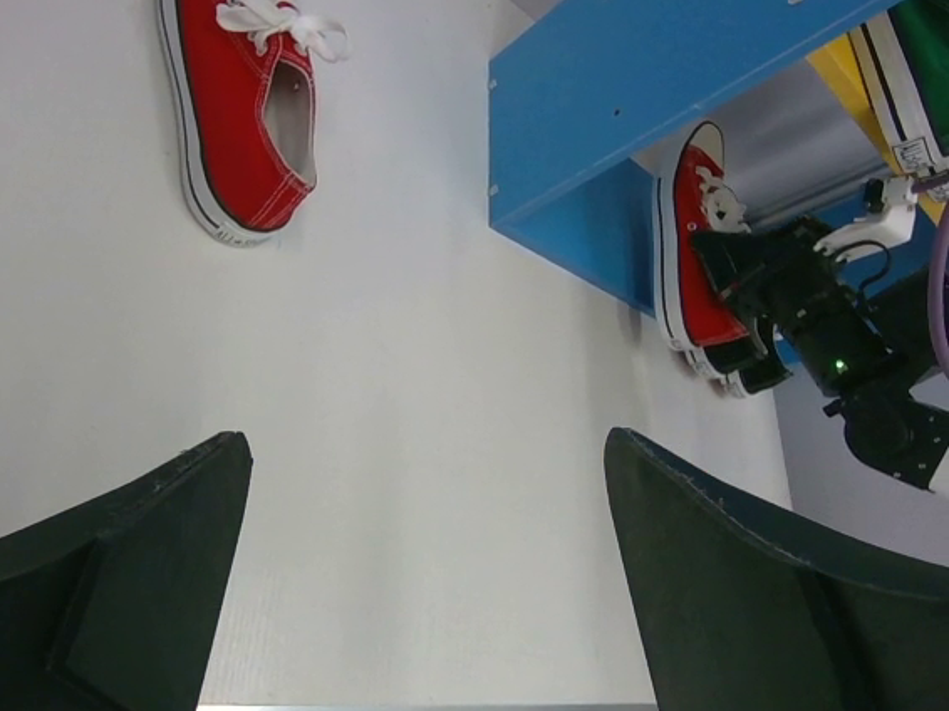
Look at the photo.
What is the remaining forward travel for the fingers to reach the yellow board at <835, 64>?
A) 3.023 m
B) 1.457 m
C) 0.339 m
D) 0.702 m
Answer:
C)
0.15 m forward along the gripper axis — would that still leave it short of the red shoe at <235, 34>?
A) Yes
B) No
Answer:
A)
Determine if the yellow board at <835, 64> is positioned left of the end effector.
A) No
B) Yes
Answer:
A)
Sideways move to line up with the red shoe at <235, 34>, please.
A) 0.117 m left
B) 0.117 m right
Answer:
A)
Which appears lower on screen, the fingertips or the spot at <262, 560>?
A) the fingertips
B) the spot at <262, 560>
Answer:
B)
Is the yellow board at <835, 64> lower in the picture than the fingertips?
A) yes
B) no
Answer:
B)
